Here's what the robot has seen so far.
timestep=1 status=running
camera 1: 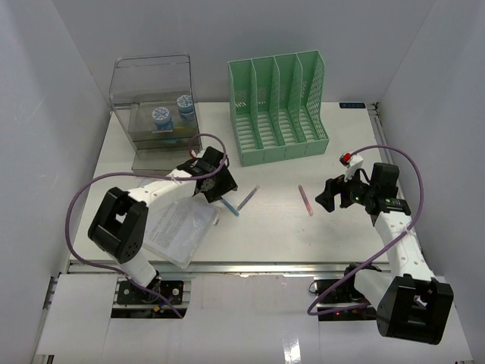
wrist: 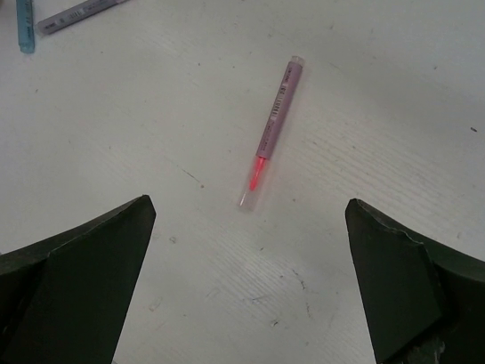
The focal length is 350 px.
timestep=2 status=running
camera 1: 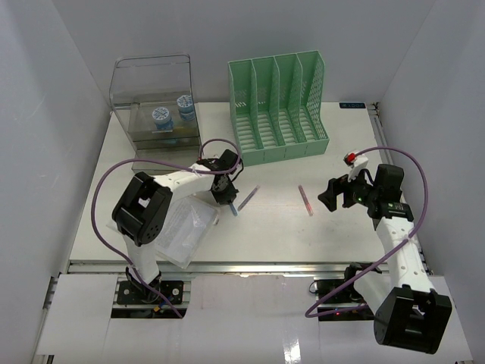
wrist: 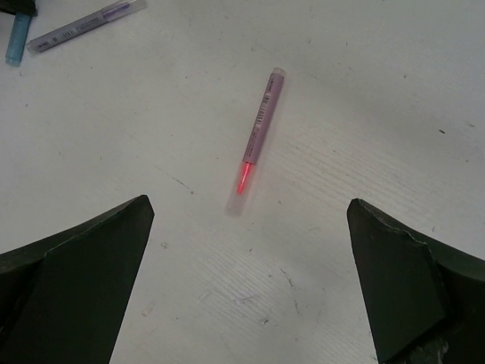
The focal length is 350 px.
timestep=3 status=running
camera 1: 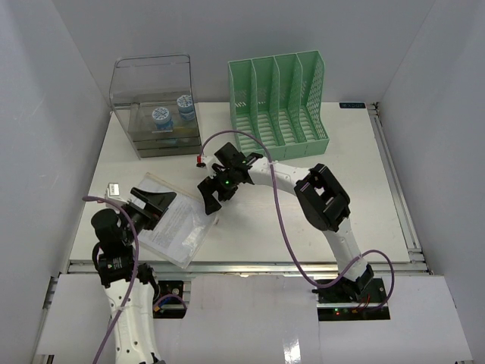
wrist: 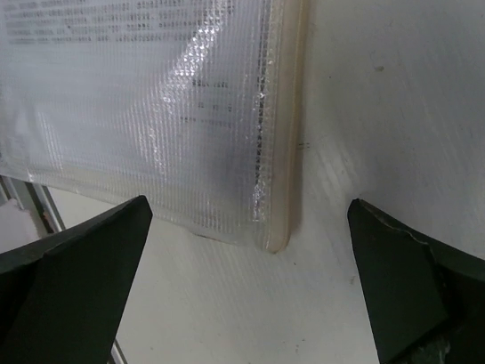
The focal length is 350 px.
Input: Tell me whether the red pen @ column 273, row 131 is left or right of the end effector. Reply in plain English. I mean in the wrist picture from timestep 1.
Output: Right!
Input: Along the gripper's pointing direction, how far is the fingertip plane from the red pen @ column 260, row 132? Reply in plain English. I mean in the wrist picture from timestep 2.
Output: Estimated 11.4 centimetres.
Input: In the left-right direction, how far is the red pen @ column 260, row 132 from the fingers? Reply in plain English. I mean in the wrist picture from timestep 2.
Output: 0.4 centimetres to the right.
